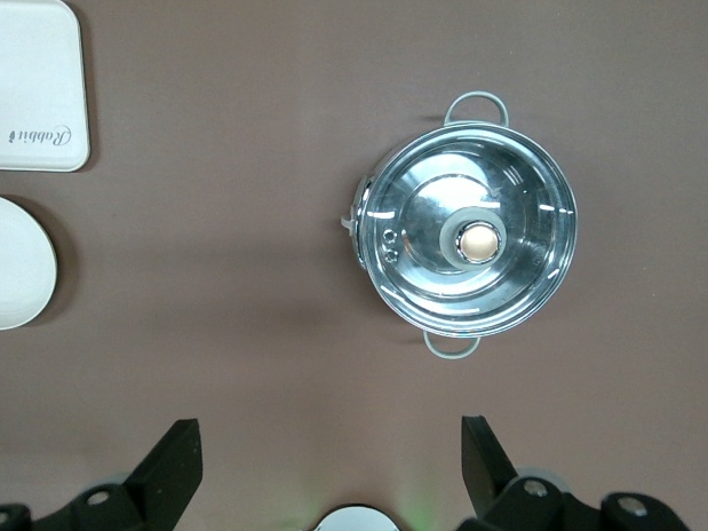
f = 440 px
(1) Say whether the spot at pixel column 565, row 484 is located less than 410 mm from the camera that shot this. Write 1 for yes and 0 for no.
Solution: 0
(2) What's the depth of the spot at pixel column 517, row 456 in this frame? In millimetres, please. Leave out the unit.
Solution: 691
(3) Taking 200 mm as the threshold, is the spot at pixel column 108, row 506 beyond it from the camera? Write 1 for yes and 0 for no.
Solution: 0
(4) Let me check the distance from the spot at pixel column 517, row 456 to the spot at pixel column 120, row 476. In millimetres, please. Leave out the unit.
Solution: 635
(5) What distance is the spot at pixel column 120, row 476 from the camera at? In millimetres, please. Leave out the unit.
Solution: 713
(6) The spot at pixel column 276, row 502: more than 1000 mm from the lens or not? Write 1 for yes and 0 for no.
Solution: 0
